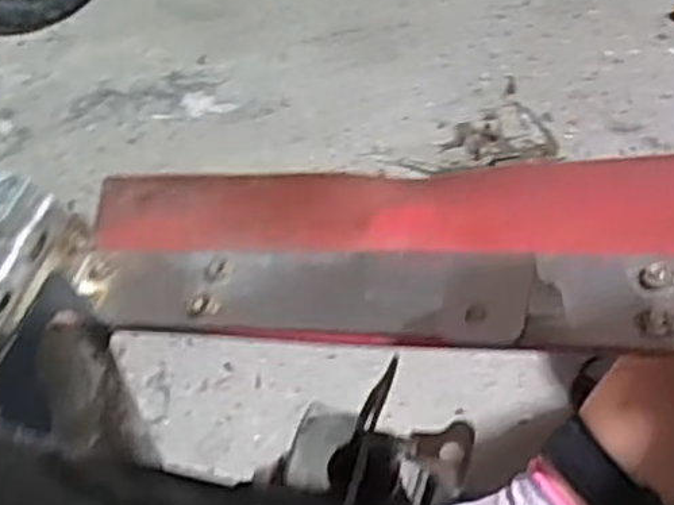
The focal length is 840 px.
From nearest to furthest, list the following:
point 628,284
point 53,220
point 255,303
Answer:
1. point 628,284
2. point 255,303
3. point 53,220

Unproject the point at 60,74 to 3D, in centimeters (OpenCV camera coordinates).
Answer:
(-31.6, -20.4, 95.6)

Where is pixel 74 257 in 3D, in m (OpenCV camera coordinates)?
(-0.096, 0.001, 0.317)

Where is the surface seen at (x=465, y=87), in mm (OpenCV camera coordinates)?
(148, -190, 949)

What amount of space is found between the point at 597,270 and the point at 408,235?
0.062 metres

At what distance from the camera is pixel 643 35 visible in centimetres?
100.7

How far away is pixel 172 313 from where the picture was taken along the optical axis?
290 millimetres

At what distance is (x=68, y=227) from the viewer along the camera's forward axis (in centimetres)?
31.5

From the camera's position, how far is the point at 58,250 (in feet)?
1.030

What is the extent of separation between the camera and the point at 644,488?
1.368ft

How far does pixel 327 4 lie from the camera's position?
1.016 m

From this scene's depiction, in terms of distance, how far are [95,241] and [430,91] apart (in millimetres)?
674

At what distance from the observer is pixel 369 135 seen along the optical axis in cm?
90.3

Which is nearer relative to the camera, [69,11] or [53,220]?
[53,220]

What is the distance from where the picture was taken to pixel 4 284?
292 millimetres

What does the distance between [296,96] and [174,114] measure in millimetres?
135

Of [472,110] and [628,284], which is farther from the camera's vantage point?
[472,110]

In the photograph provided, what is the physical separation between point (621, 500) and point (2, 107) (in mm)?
754

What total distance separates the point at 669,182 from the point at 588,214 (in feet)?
0.082

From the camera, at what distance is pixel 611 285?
243 mm

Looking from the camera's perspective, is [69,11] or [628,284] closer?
[628,284]

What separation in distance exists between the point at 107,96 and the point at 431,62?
370mm

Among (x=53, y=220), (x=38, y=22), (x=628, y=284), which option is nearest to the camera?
(x=628, y=284)
